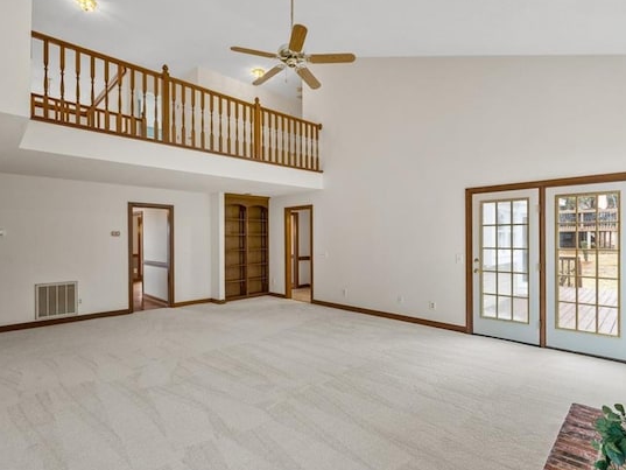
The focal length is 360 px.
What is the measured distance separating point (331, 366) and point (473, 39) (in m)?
3.82

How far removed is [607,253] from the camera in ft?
14.1

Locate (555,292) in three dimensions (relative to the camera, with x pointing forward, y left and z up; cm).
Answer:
(464, -299, -71)

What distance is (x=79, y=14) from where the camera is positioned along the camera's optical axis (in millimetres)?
5175

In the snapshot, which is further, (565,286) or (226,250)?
(226,250)

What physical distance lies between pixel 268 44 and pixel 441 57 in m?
2.63

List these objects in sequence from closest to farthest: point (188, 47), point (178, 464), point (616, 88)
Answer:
point (178, 464)
point (616, 88)
point (188, 47)

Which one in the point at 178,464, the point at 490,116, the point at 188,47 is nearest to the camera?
the point at 178,464

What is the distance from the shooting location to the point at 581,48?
387 cm

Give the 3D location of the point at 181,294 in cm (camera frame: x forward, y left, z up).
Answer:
(723, 268, -120)

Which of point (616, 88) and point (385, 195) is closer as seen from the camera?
point (616, 88)

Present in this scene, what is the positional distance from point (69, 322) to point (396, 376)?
524 cm

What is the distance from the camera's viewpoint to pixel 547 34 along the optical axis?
11.5ft

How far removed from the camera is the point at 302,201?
25.4 ft

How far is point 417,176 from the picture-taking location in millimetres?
5893

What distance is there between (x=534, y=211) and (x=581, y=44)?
6.28 feet

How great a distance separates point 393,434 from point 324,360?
5.11 feet

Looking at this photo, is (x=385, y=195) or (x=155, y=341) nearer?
(x=155, y=341)

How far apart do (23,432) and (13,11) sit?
3.02m

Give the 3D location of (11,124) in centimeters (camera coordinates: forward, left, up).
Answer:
(285, 248, 91)

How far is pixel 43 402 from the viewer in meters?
2.99

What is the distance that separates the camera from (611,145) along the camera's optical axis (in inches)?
167

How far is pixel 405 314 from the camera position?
6044 millimetres
